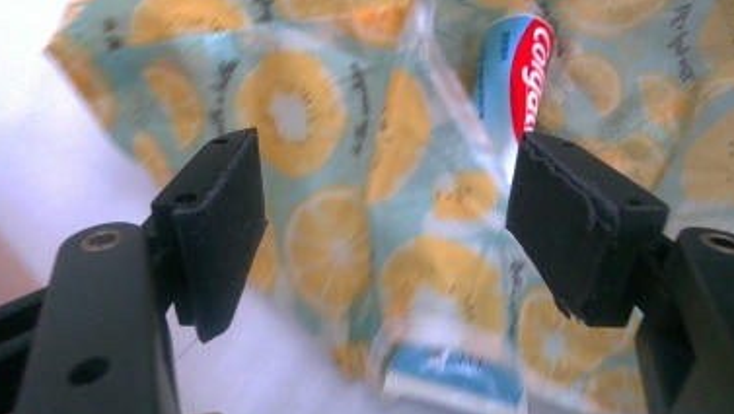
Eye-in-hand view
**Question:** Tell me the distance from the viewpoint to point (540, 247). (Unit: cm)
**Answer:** around 9.6 centimeters

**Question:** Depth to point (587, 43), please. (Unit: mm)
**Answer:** around 210 millimeters

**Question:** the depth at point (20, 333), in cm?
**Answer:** around 7.0 centimeters

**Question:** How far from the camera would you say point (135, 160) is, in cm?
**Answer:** around 19.3 centimeters

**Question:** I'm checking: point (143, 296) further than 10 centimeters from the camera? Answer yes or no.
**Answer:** no

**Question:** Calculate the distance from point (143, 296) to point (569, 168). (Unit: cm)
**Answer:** around 8.1 centimeters

